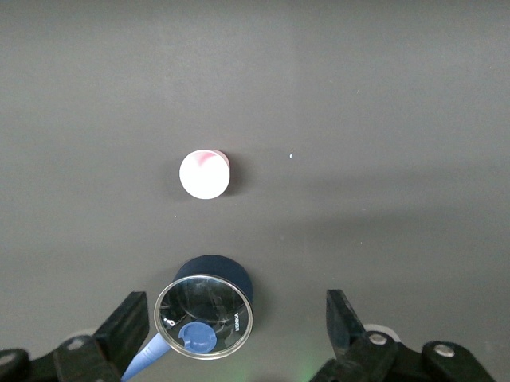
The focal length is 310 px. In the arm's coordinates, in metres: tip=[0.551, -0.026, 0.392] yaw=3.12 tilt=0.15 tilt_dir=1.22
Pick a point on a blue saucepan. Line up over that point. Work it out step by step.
Blue saucepan: at (205, 311)
Going straight down, the gripper lands at: (262, 177)
Offset right in the image ~ -0.098 m
Offset up in the image ~ -0.217 m
Image right, in the arm's axes = (cos(yaw), sin(yaw)) = (cos(3.12), sin(3.12)) = (-1.000, 0.022)
Image up, in the arm's axes = (-sin(yaw), cos(yaw)) = (-0.022, -1.000)
Move = offset right * image right + offset up * image up = -0.098 * (-1.000, 0.022) + (-0.217) * (-0.022, -1.000) = (0.103, 0.215) m
Goal = tip + move = (0.551, -0.026) + (0.103, 0.215) = (0.654, 0.189) m
Distance to move = sqrt(0.103**2 + 0.215**2) = 0.238 m
Lined up before the move (within 0.02 m)? 0.238 >= 0.02, so no
